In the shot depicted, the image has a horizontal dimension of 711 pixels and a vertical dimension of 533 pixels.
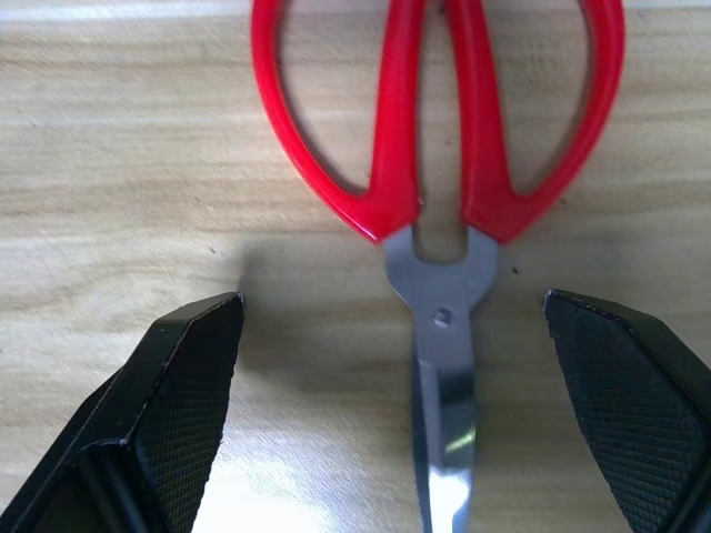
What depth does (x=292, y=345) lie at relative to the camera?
10.6 cm

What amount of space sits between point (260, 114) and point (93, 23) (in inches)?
1.96

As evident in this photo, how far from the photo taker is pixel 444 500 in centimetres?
9.7

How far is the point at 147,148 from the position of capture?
11.4 cm

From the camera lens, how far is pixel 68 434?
60mm

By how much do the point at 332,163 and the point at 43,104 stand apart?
0.256 feet

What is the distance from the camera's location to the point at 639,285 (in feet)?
0.352

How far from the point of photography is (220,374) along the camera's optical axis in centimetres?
8.6

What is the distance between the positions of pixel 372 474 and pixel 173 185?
0.286ft

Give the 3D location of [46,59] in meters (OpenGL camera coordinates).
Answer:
(-0.081, 0.055, -0.114)

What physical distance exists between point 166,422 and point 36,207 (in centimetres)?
8.1

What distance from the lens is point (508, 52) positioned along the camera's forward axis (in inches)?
4.33

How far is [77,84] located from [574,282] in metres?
0.138

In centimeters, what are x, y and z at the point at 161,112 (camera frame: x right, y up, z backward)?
(-5.1, 4.1, -11.4)

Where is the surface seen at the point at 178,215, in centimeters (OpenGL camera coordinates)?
(-4.5, 1.3, -11.1)

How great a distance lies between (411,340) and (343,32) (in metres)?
0.080

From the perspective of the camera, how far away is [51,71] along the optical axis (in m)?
0.114

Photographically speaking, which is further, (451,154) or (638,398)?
(451,154)

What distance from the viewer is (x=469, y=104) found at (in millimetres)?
103

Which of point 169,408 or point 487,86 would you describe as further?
point 487,86
